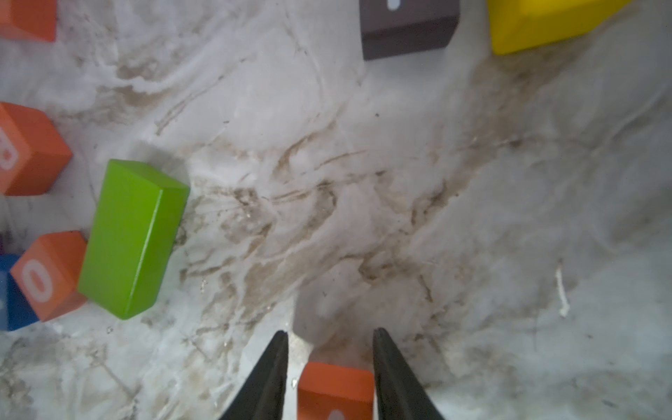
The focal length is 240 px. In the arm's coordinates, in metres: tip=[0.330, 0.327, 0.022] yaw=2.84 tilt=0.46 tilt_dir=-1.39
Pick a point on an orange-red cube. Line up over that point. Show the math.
Orange-red cube: pixel (335, 390)
Where the gripper would land: (335, 335)
Gap right in the picture ≈ 0.004 m
Gap up in the picture ≈ -0.006 m
Picture right, in the arm's axes = (cos(yaw), sin(yaw)) = (cos(2.84), sin(2.84)) = (-0.955, 0.297)
Picture up, in the arm's axes = (-sin(yaw), cos(yaw)) = (-0.297, -0.955)
Move = gap right × picture right + gap up × picture up = 0.004 × (-0.955, 0.297) + (-0.006) × (-0.297, -0.955) = (-0.002, 0.007) m
Target = tip + move = (0.330, 0.327) + (-0.002, 0.007) = (0.328, 0.334) m
Distance to move = √((-0.002)² + 0.007²) = 0.007 m
Lined up before the move (within 0.02 m)? 0.007 < 0.02, so yes
